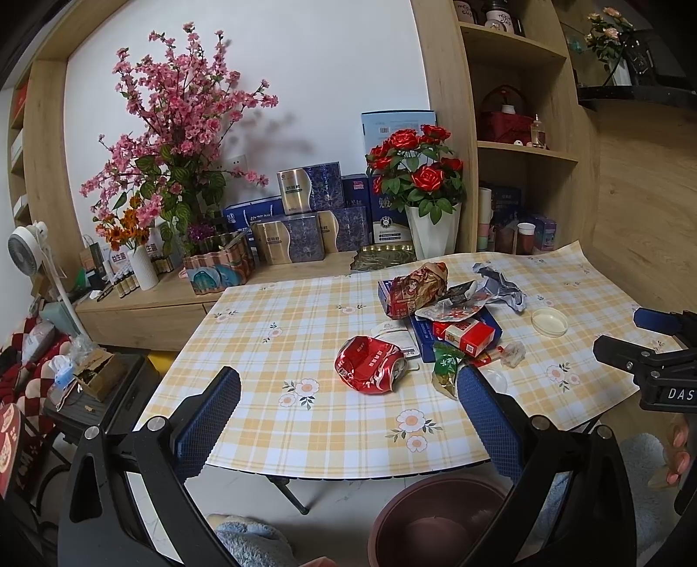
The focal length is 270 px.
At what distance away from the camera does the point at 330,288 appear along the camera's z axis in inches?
27.39

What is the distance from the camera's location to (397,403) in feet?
1.200

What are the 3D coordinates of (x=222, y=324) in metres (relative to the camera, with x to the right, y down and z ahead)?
(-0.302, 0.083, 0.603)

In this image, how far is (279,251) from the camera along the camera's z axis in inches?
37.26

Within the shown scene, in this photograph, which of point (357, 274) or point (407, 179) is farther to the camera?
point (357, 274)

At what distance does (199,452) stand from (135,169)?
1088mm

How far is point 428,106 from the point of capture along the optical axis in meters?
0.837

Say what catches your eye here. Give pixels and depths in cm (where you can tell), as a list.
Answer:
- checked tablecloth (270, 393): 40.7 cm
- brown bin (436, 524)
- white fan (31, 249)
- wooden sideboard (144, 301): 89.0 cm
- crushed red can (370, 364): 39.9 cm
- red carton (464, 336): 37.8 cm

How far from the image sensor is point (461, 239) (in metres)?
0.796

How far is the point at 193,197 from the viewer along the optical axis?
0.916 metres

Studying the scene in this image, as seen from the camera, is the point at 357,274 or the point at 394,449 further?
the point at 357,274

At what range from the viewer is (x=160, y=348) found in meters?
0.978

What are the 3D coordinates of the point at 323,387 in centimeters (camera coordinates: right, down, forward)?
(-3.7, 15.6, 41.1)

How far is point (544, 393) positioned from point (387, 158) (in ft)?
2.124

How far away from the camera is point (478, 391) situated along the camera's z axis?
9.1 centimetres

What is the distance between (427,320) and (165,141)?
101.7cm

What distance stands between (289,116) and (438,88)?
0.575 metres

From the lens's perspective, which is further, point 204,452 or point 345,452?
point 345,452
